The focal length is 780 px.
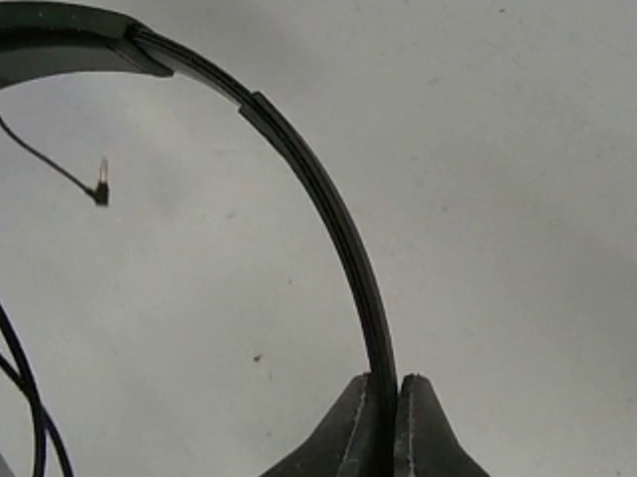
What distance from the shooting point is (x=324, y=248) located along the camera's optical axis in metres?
0.469

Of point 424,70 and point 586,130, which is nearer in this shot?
point 586,130

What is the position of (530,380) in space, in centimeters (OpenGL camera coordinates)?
(10.8, -7.2, -38.5)

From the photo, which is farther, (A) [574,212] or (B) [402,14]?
(B) [402,14]

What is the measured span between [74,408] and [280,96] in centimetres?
23.6

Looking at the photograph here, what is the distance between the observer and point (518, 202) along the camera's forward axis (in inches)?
16.98

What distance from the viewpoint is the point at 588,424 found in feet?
1.195

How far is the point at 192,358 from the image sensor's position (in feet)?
1.553

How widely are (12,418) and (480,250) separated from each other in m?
0.309

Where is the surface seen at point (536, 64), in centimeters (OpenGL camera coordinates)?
(13.1, 10.4, -46.5)

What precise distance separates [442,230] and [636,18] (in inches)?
6.73

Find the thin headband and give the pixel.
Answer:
[316, 196]

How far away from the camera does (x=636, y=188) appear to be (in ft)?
1.332

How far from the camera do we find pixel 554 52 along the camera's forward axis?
464 mm

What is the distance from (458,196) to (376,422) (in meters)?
0.344

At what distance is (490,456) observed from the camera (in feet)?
1.239

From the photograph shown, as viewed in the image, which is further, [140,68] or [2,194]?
[2,194]

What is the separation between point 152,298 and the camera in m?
0.504
